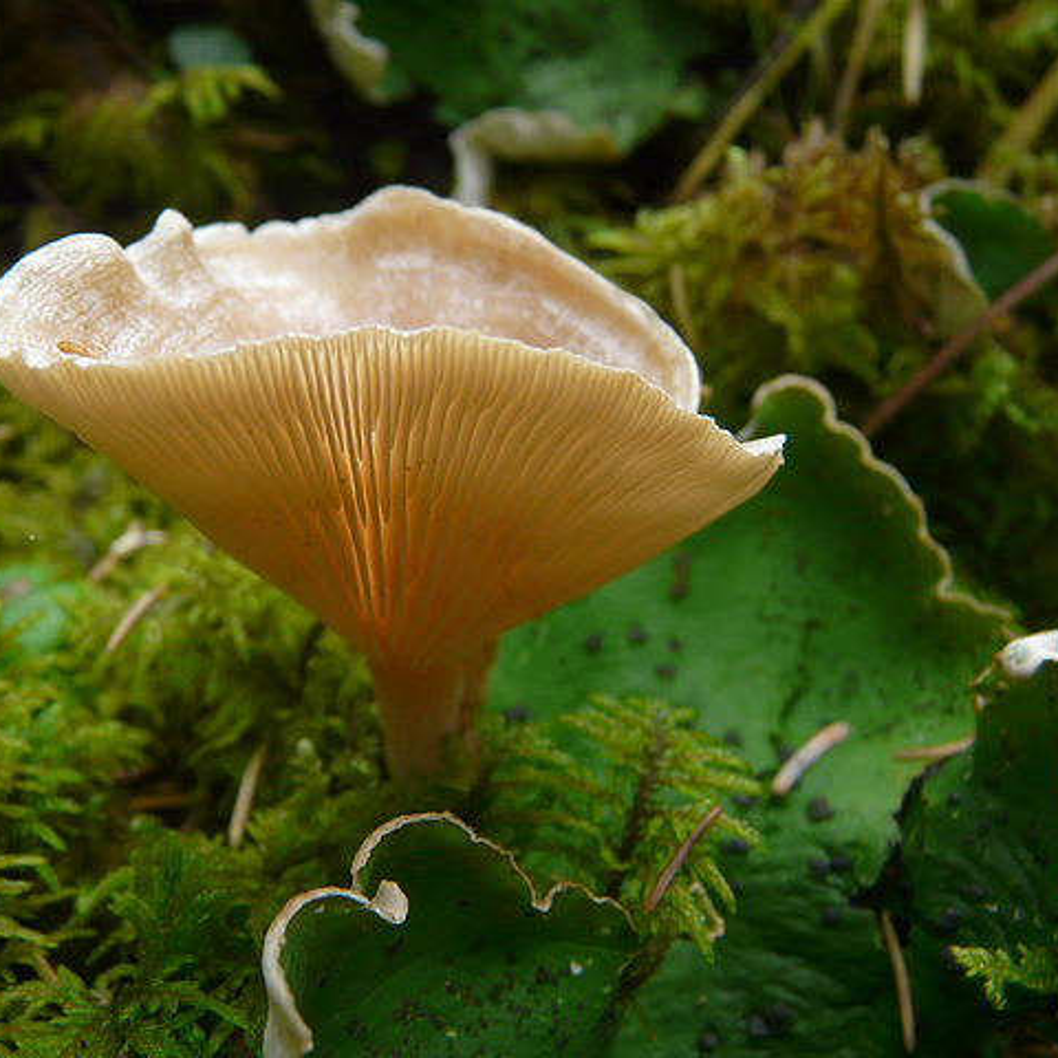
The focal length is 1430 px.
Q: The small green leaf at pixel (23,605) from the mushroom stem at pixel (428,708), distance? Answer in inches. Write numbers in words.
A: Two inches.
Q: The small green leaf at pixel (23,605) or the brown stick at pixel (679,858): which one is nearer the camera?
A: The brown stick.
